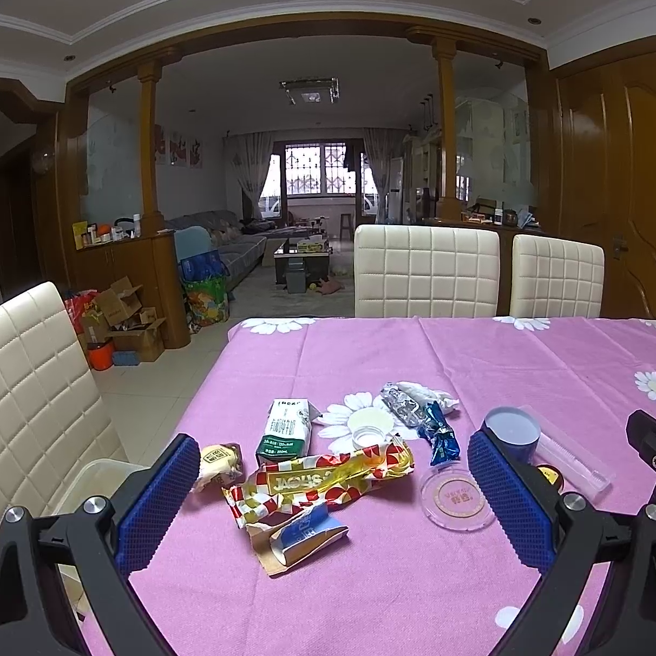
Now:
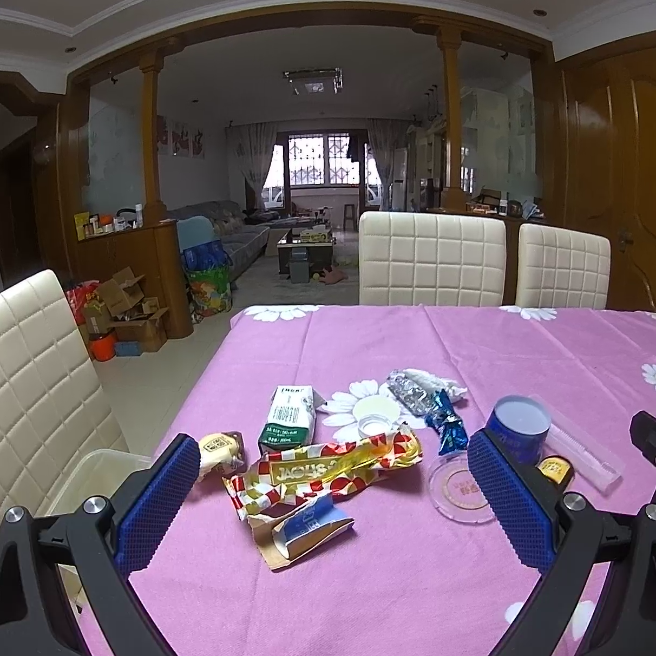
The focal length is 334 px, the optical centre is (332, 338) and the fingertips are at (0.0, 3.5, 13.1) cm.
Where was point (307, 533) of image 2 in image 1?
[303, 540]
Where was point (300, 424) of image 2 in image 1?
[296, 436]
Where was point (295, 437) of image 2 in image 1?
[291, 449]
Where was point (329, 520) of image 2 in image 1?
[324, 528]
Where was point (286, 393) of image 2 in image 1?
[283, 406]
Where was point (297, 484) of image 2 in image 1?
[294, 494]
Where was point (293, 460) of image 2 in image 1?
[289, 471]
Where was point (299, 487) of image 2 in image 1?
[295, 497]
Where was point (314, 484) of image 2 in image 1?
[310, 494]
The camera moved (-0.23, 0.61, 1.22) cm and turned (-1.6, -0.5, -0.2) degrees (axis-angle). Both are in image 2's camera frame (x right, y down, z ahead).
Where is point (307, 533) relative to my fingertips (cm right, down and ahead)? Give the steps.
Match in image 1: (303, 540)
Lens distortion: too large to triangulate
Depth by eye ≈ 22.9 cm
Right of the camera ≈ -2.0 cm
Down from the camera ≈ 15.2 cm
Offset = (right, down, depth) - fingertips = (-2.0, 15.2, 22.9) - (0.0, 3.5, 13.1) = (-2.0, 11.7, 9.8) cm
Is that point where the fingertips would close? no
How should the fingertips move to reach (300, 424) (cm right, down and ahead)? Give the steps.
Match in image 1: (296, 436)
Lens distortion: small
Corrected for the turn = (296, 436) rotated by (1.6, 0.5, 0.2) degrees = (299, 426)
Shift in y = 426 - 424 = 2 px, too small to triangulate
Depth by eye ≈ 33.4 cm
Right of the camera ≈ -3.3 cm
Down from the camera ≈ 8.8 cm
Offset = (right, down, depth) - fingertips = (-3.3, 8.8, 33.4) - (0.0, 3.5, 13.1) = (-3.3, 5.3, 20.3) cm
Is that point where the fingertips would close? no
